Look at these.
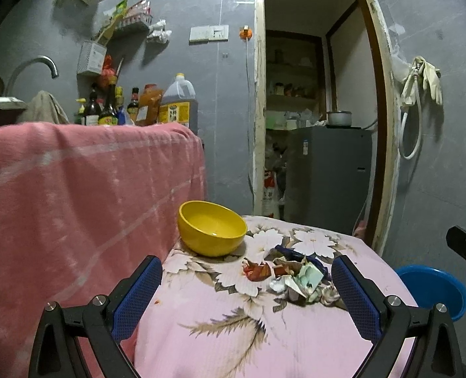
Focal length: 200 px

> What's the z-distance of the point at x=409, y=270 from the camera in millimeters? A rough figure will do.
Approx. 383 mm.
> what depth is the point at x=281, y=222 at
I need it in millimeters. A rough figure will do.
Approx. 513 mm.
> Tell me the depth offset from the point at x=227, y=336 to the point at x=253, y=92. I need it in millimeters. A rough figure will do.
Approx. 574 mm.
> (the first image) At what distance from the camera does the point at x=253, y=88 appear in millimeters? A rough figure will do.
Approx. 763 mm.
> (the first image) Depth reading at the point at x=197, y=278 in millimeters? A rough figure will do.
Approx. 292 mm.
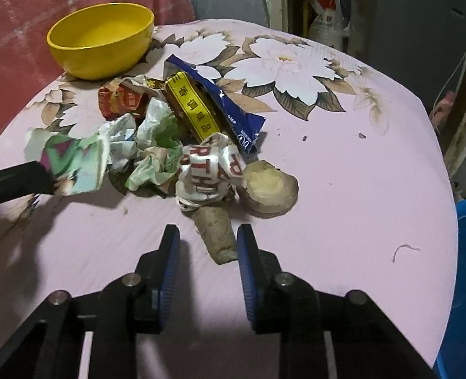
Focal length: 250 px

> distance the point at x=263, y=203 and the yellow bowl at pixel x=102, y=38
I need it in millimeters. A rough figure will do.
Approx. 331 mm.
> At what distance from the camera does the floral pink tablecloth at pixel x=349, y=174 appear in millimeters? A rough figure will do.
Approx. 156 mm.
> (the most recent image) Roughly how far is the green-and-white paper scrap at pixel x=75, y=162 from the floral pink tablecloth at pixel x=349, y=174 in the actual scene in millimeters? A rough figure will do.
Approx. 178 mm.
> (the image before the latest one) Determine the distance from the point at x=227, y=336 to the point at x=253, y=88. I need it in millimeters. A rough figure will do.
Approx. 828 mm.
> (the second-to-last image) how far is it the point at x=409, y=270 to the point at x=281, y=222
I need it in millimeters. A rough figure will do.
Approx. 439 mm.
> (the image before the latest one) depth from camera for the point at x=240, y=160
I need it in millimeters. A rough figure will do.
Approx. 825 mm.
